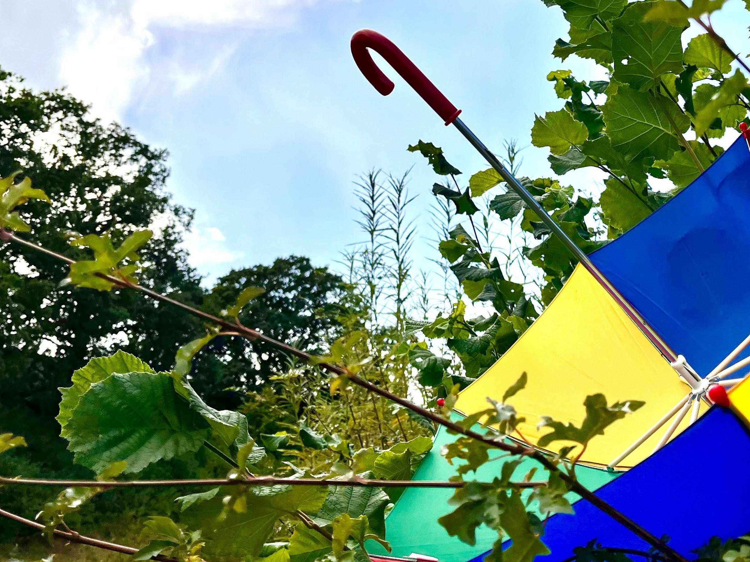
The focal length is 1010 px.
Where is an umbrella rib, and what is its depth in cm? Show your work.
Position in the image: (651, 431)
Edge pixels: (607, 468), (691, 394)
Span in the image = sqrt((691 - 607)^2 + (468 - 394)^2) = 112 px
Physical span ≈ 12.2 cm
Depth = focal length * physical span / span in the image = 1010 * 12.2 / 112 = 110.0 cm
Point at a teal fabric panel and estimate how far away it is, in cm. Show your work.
Position in the image: (434, 504)
Edge pixels: (367, 545), (619, 473)
Span in the image = sqrt((619 - 367)^2 + (545 - 473)^2) = 262 px
Physical span ≈ 29.0 cm
Depth = focal length * physical span / span in the image = 1010 * 29.0 / 262 = 111.8 cm
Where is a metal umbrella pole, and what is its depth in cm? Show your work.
Position in the image: (491, 158)
Edge pixels: (361, 30), (699, 379)
Span in the image = sqrt((699 - 361)^2 + (379 - 30)^2) = 486 px
Physical span ≈ 52.6 cm
Depth = focal length * physical span / span in the image = 1010 * 52.6 / 486 = 109.3 cm
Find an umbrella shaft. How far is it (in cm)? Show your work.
Position in the image: (561, 236)
Edge pixels: (454, 120), (673, 358)
Span in the image = sqrt((673 - 454)^2 + (358 - 120)^2) = 323 px
Physical span ≈ 35.6 cm
Depth = focal length * physical span / span in the image = 1010 * 35.6 / 323 = 111.3 cm
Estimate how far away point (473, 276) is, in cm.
149.0
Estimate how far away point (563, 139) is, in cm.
146.2
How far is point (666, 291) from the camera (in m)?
1.25
